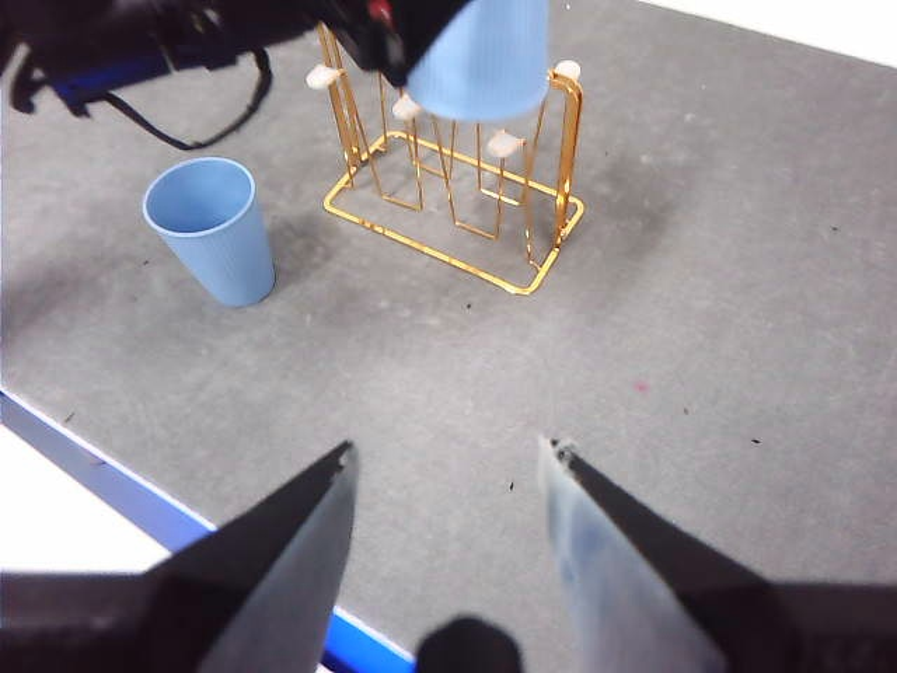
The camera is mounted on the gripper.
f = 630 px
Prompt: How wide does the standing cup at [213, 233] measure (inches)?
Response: 3.2 inches, roughly.

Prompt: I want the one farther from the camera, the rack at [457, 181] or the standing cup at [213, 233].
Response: The rack is further away.

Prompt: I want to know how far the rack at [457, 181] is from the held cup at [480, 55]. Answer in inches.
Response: ~12.9 inches

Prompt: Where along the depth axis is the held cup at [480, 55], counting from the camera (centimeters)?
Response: It's 29.7 centimeters away.

